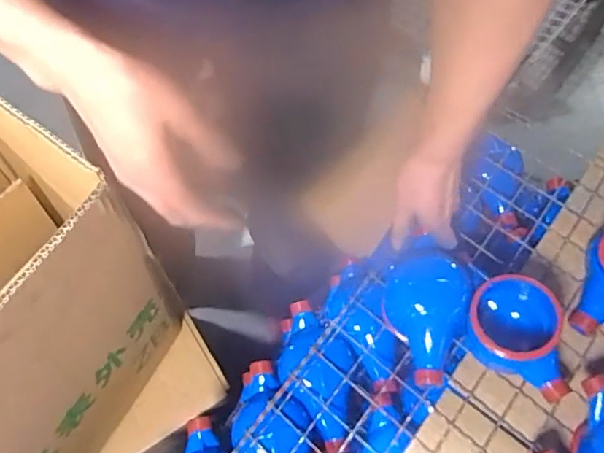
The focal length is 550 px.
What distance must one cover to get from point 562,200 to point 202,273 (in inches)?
27.40

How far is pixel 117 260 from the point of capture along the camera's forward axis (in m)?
0.464

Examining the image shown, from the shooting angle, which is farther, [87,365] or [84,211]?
[87,365]

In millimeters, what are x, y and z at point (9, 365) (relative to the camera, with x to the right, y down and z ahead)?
(-212, 100, 395)

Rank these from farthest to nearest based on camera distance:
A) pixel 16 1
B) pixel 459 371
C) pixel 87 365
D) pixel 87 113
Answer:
pixel 459 371 > pixel 87 365 > pixel 87 113 > pixel 16 1

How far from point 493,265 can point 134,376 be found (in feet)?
1.425

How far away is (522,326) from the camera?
0.567 metres

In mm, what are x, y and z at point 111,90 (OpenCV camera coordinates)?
(-121, -86, 342)

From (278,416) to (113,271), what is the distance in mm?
222

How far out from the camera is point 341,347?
1.987ft

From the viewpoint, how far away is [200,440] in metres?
0.570

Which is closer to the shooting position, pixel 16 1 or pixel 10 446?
pixel 16 1

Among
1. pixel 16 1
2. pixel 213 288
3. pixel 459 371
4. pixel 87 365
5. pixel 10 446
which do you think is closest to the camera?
pixel 16 1

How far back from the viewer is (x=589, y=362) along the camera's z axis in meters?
0.584

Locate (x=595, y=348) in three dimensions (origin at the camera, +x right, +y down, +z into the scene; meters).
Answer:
(0.304, 0.126, 0.597)

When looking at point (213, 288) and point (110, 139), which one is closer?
point (110, 139)

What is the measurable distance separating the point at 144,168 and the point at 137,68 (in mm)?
64

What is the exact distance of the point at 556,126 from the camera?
1463mm

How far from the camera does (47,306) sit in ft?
1.310

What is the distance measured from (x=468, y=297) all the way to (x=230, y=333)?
695 mm

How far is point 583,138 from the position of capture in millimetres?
1428

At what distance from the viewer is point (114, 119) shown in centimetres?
34.7

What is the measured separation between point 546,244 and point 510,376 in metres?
0.164
